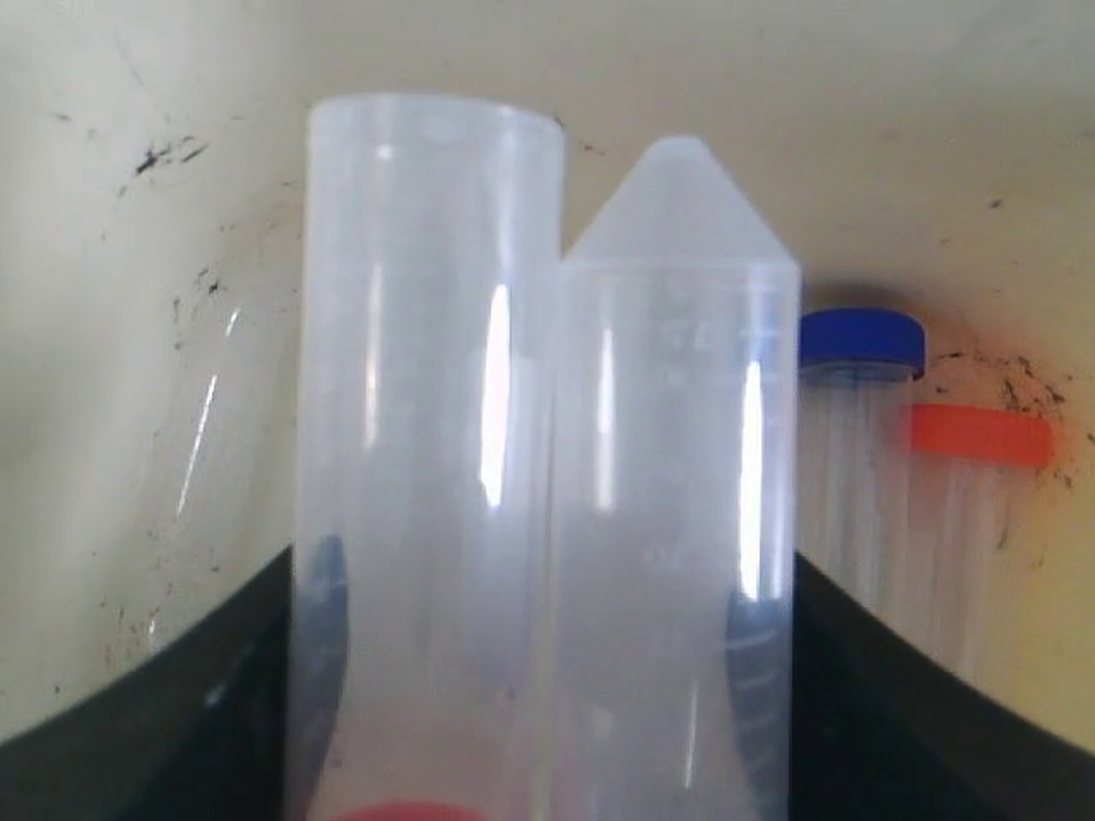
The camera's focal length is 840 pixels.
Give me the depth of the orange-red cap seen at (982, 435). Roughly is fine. 21 centimetres
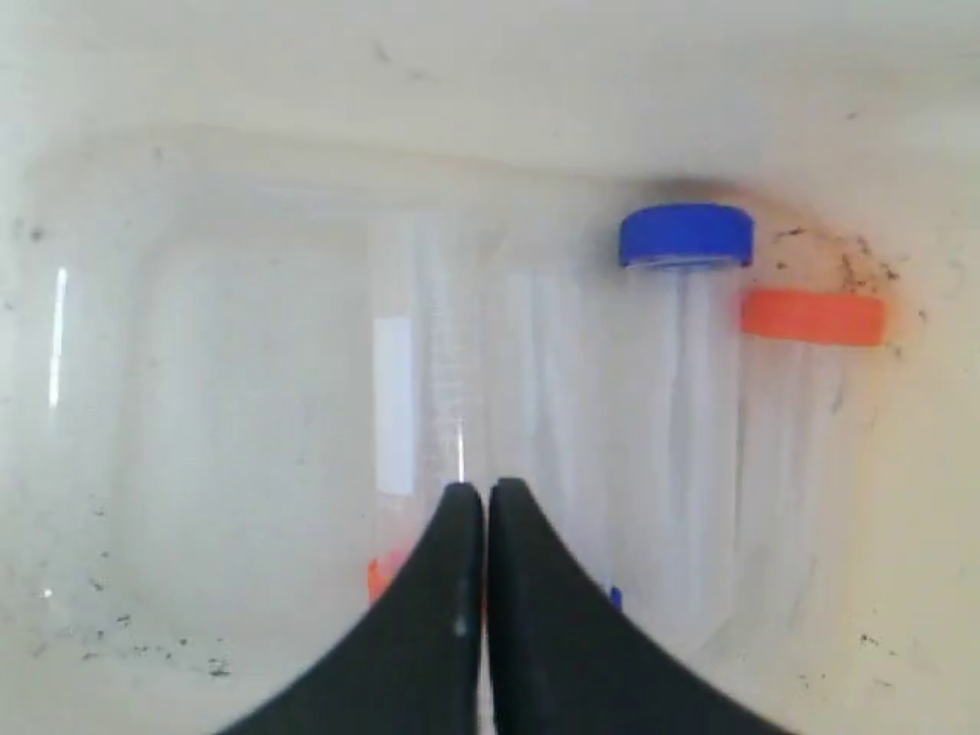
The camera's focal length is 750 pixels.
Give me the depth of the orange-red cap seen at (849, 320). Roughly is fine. 19 centimetres
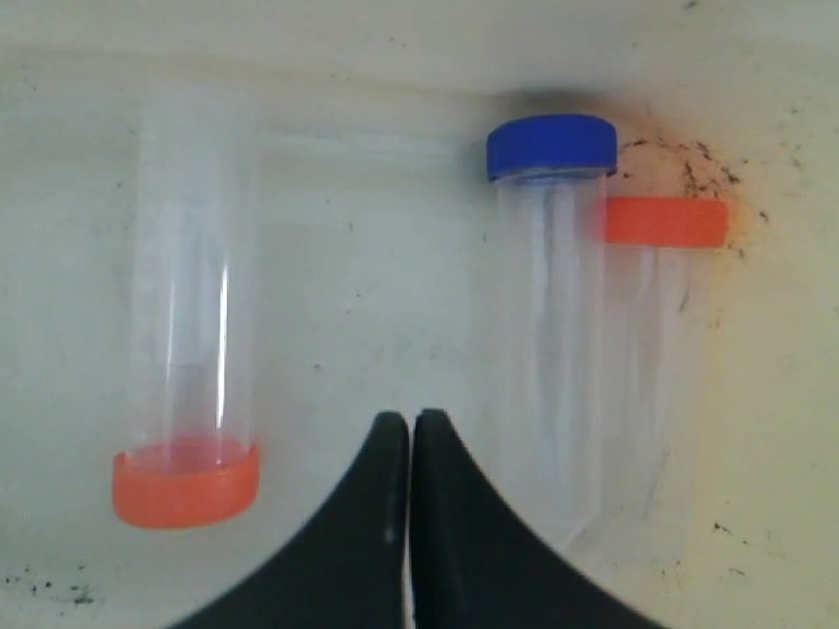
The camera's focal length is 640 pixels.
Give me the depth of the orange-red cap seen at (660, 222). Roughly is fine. 17 centimetres
